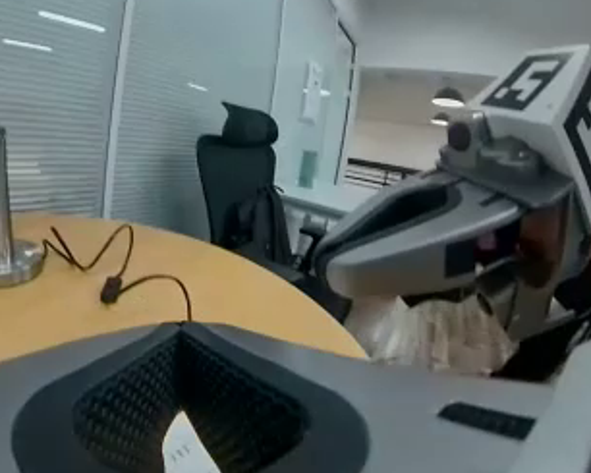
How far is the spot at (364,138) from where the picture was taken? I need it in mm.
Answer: 4597
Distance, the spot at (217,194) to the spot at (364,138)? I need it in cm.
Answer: 405.9
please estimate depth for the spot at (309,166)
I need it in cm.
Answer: 193.3
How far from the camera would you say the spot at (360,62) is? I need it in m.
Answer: 3.234
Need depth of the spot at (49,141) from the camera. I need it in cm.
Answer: 58.4
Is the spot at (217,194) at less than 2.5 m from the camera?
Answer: Yes
